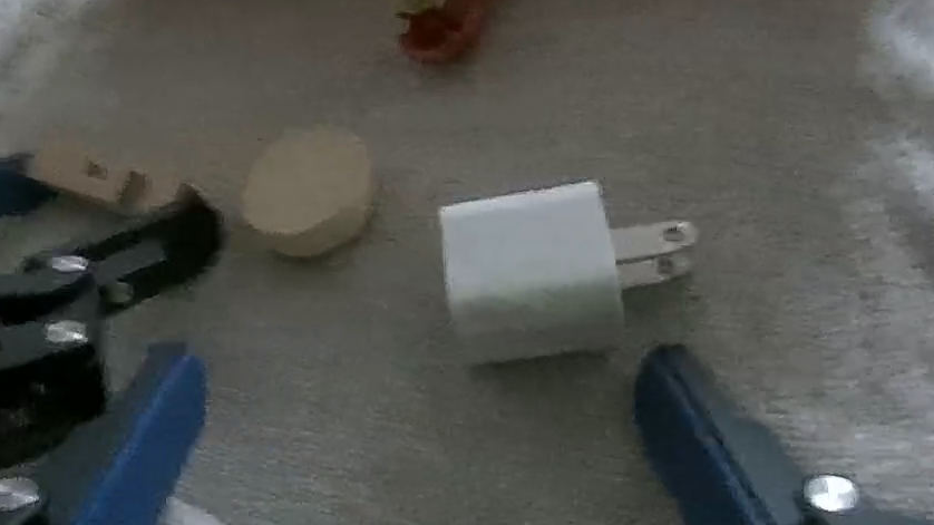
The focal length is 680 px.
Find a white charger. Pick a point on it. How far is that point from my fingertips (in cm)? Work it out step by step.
Where the fingertips would meet: pixel (421, 361), depth ≈ 12.9 cm
White charger: pixel (535, 270), depth ≈ 10.9 cm
Forward = object depth − fingertip depth = 10.9 − 12.9 = -2.0 cm
Right of the fingertips ≈ 1.8 cm
Down from the fingertips ≈ -2.1 cm
Total distance = √(forward² + right² + down²) = √((-2.0)² + 1.8² + (-2.1)²) = 3.4 cm
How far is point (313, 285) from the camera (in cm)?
14.8
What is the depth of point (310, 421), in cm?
12.9
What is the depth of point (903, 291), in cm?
10.6
